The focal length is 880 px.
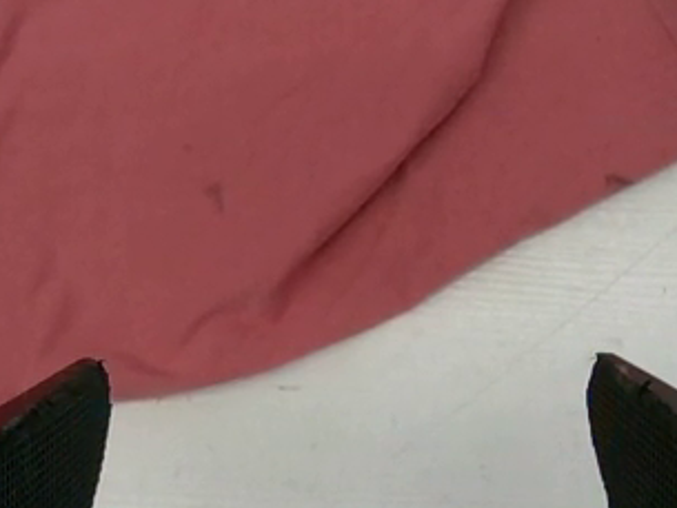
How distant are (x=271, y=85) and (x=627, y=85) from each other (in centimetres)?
16.8

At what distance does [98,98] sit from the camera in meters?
0.443

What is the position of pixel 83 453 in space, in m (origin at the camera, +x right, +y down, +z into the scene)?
(-0.040, 0.031, 0.136)

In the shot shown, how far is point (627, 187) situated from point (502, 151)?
0.192ft

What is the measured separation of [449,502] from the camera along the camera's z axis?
0.394 meters

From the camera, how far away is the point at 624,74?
397 millimetres

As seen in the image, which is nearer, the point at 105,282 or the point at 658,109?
the point at 658,109

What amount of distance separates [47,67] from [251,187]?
128mm

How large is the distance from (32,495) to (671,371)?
32.8 centimetres

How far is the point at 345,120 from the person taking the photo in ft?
1.376

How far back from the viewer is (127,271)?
16.95 inches

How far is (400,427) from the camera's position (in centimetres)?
40.1

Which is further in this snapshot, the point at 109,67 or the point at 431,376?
the point at 109,67

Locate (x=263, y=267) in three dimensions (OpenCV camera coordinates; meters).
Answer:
(-0.036, 0.006, 0.416)

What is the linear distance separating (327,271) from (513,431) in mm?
112

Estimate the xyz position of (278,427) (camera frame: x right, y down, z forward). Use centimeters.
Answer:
(-2.8, 8.1, 41.1)

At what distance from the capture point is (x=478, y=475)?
39.3 cm

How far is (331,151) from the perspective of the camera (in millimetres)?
418

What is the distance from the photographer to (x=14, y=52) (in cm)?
45.4

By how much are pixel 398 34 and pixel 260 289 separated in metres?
0.139

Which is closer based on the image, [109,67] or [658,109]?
[658,109]
